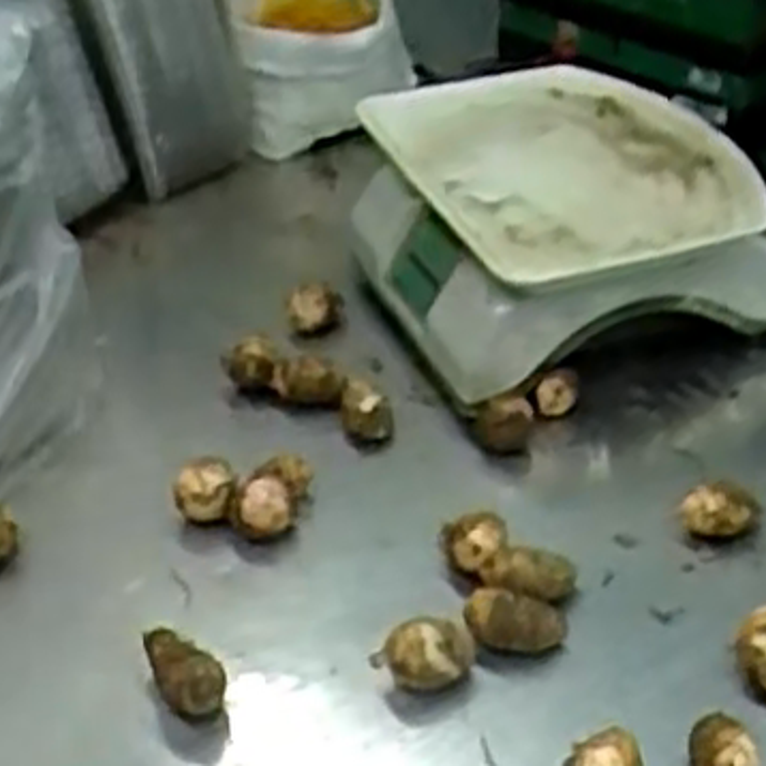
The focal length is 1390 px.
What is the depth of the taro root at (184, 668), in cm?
74.7
